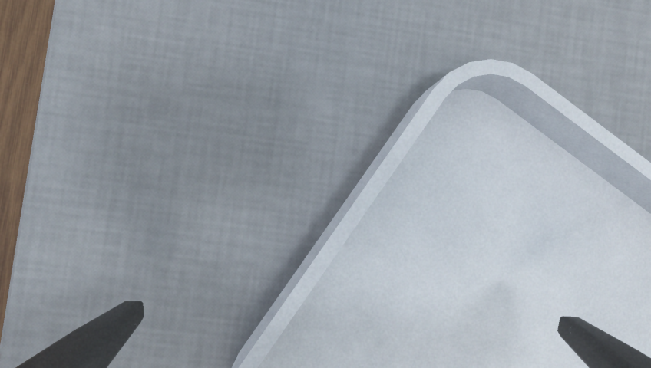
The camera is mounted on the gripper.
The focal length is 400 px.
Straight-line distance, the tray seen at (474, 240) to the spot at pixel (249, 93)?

Approximately 8.6 centimetres

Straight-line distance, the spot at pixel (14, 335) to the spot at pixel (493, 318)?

Approximately 14.8 centimetres

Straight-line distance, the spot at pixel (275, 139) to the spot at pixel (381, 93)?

Approximately 3.8 centimetres

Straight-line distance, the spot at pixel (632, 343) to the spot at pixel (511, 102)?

Approximately 8.9 centimetres

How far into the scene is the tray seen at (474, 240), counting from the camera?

Approximately 12.9 centimetres

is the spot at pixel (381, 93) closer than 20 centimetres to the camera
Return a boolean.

True

